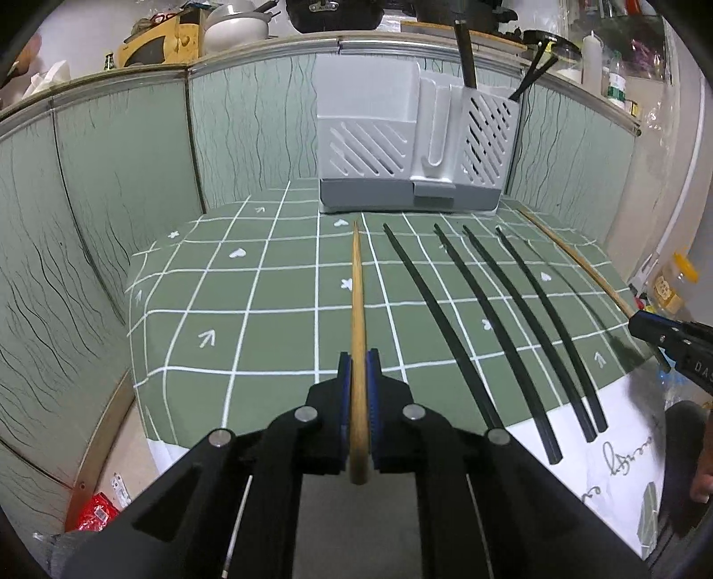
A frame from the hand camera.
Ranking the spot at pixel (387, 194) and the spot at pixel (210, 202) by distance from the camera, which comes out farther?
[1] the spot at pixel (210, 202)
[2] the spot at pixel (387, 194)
1

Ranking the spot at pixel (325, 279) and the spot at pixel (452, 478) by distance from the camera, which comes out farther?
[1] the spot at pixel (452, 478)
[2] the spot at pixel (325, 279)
2

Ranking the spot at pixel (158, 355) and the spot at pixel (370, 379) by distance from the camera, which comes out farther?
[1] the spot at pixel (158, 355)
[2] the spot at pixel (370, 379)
1

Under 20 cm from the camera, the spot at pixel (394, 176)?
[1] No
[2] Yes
1

